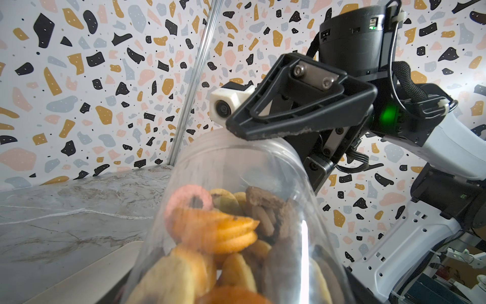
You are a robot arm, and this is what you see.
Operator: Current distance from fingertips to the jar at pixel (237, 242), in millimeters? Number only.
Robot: 44
